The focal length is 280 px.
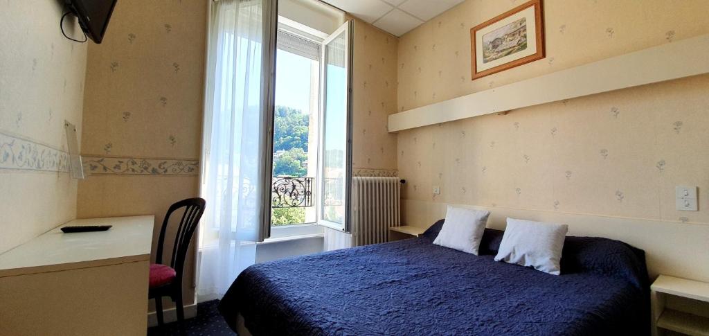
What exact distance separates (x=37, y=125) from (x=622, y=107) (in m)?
3.26

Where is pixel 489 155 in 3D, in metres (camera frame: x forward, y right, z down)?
(2.60, 1.26, -0.12)

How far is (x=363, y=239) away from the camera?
2.96 meters

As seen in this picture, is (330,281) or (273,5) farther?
(273,5)

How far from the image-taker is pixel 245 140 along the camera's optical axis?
7.22 ft

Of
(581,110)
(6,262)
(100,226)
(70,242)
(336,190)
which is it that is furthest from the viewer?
(336,190)

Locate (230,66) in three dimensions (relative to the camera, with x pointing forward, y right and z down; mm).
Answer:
(2248, -991, -811)

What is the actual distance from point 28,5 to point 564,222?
10.4 feet

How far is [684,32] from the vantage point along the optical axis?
1687mm

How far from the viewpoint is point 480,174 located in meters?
2.66

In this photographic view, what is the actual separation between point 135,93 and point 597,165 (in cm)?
335

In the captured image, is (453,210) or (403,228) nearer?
(453,210)

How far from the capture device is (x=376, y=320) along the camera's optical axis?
1.12 metres

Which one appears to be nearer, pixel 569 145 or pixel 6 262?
pixel 6 262

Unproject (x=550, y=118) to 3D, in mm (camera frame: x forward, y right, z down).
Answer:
(2225, 1553, -396)

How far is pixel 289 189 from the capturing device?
121 inches

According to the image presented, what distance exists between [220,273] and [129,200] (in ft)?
2.74

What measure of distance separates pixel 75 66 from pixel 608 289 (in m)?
3.20

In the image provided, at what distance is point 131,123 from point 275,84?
106 centimetres

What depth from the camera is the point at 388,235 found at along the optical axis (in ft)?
10.4

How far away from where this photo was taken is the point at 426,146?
3.17 meters

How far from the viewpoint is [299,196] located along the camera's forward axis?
314 centimetres

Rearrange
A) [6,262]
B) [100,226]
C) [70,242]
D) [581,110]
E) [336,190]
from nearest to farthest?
1. [6,262]
2. [70,242]
3. [100,226]
4. [581,110]
5. [336,190]
